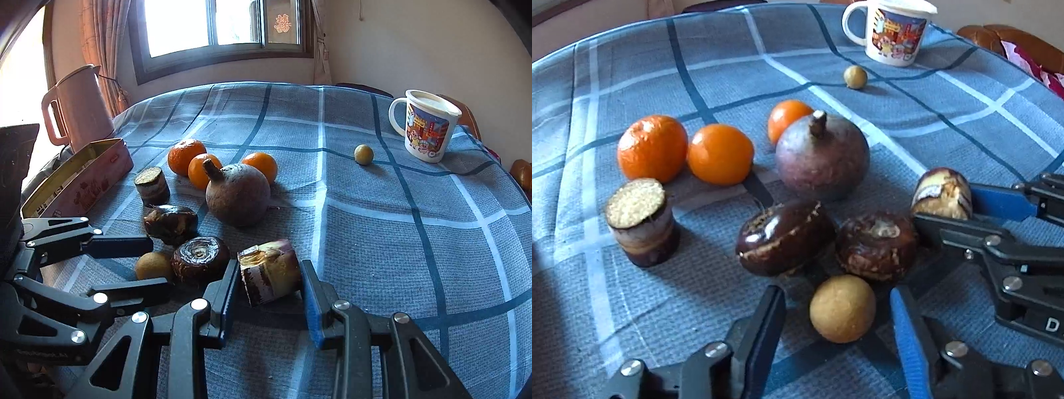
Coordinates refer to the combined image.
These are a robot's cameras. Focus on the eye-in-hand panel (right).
Question: Let's figure out how wide the tan longan located at (842, 308) is.
a) 26mm
b) 46mm
c) 82mm
d) 146mm
Answer: a)

Question: What is the depth value of the big purple round fruit located at (821, 158)?
a) 67mm
b) 142mm
Answer: b)

Question: what depth is the tan longan located at (842, 308) at
a) 219mm
b) 105mm
Answer: b)

Question: Estimate how far from the lens the upright sugarcane stub located at (643, 221) is.
a) 198mm
b) 109mm
Answer: b)

